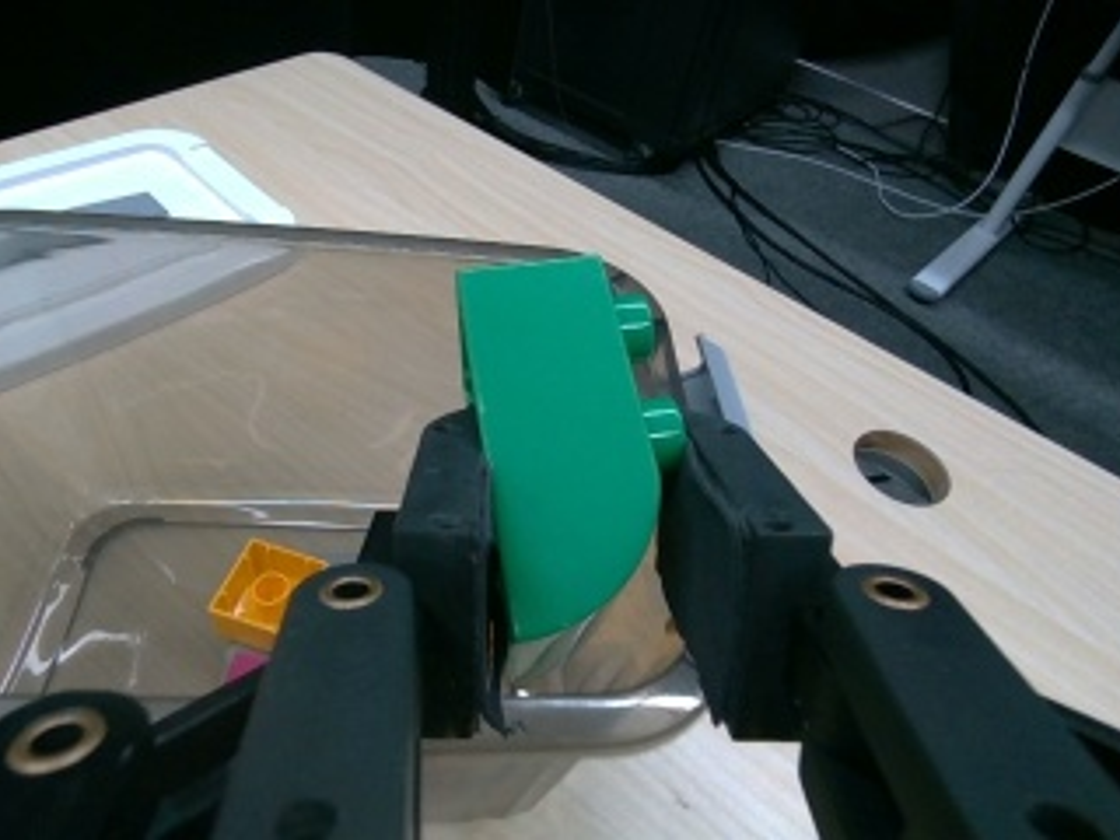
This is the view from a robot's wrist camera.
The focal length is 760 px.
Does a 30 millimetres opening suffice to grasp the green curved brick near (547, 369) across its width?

yes

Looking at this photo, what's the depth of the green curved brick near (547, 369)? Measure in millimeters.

93 millimetres

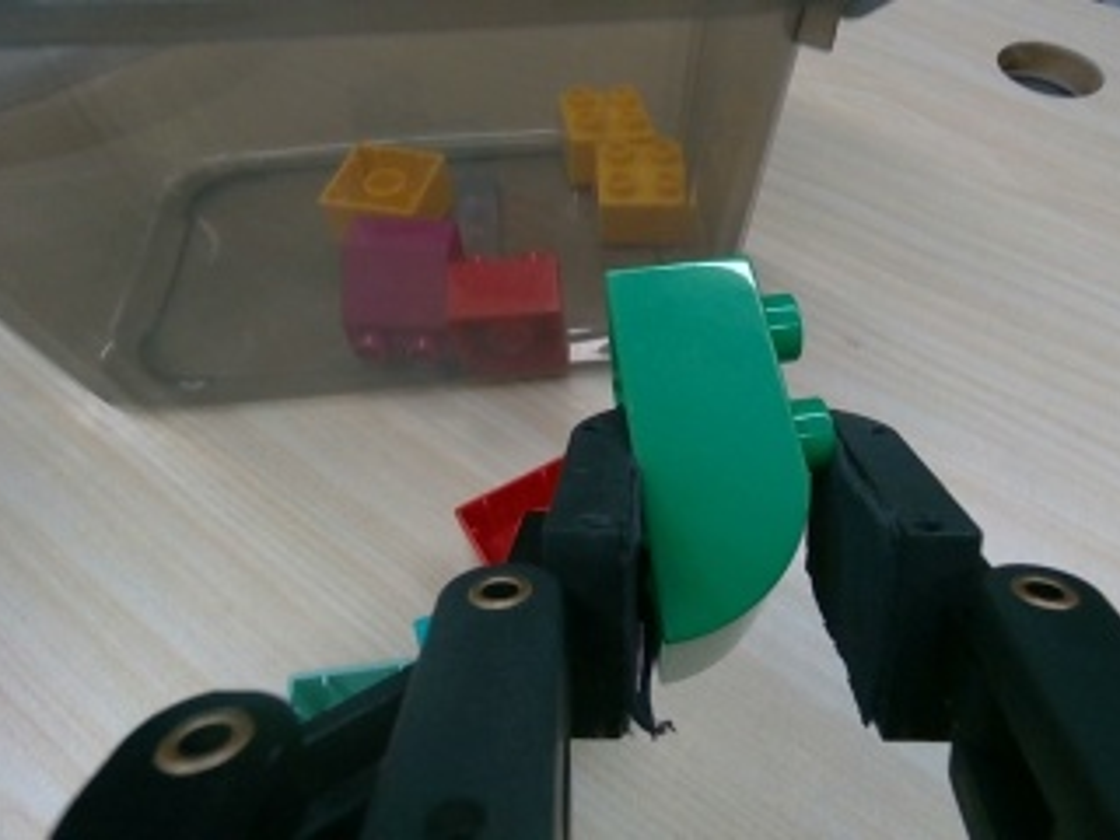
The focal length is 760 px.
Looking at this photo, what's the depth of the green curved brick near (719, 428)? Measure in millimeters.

89 millimetres

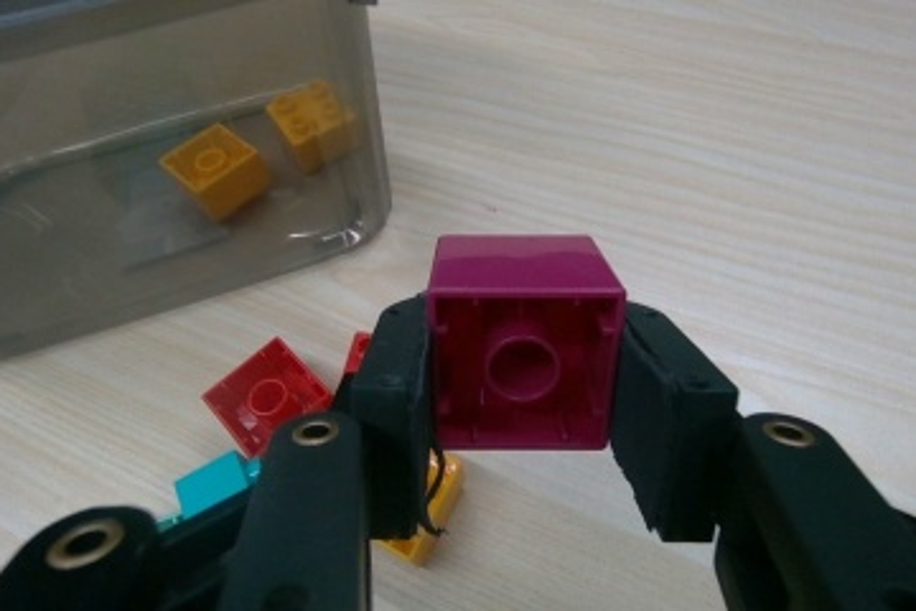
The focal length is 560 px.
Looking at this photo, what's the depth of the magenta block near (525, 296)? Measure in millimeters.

87 millimetres

